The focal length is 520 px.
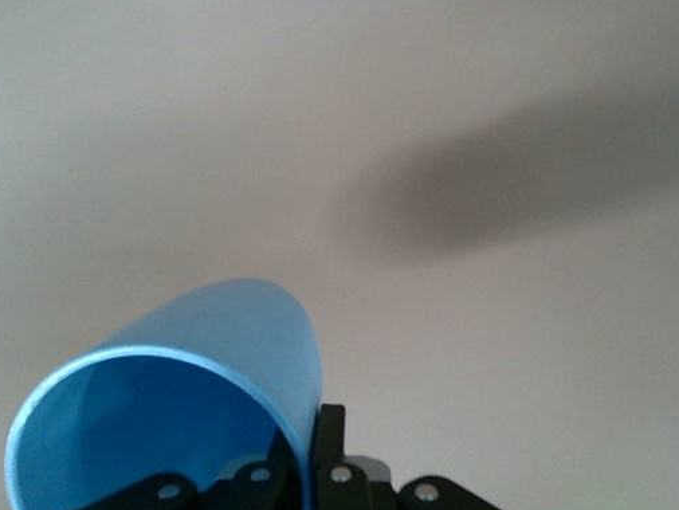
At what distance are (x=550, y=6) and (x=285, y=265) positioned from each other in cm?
22.9

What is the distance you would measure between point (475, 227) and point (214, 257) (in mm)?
186

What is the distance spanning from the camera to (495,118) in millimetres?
293

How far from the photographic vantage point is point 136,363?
0.585 ft

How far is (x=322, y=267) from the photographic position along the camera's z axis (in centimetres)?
36.9

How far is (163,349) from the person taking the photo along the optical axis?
0.393 ft

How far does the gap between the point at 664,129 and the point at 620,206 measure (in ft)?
0.163

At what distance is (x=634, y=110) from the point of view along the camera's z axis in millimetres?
278

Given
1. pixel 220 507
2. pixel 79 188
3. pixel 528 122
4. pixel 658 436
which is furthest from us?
pixel 658 436

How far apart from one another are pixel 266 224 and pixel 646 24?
24.9cm

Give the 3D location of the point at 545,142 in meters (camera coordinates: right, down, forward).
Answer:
(0.119, -0.065, 0.295)

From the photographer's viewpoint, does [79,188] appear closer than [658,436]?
Yes

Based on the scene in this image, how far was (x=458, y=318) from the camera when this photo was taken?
0.373m

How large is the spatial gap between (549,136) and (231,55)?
189mm

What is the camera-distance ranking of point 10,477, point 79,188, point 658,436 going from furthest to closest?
1. point 658,436
2. point 79,188
3. point 10,477

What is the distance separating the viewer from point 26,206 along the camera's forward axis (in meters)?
0.384

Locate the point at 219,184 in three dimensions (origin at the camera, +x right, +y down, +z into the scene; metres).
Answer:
(-0.080, -0.047, 0.347)

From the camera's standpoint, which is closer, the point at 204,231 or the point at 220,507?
the point at 220,507

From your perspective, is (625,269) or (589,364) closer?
(625,269)

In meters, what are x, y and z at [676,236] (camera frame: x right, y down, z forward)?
(0.207, -0.011, 0.312)

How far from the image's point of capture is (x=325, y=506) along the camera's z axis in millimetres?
106

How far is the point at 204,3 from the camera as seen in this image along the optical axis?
0.287 metres
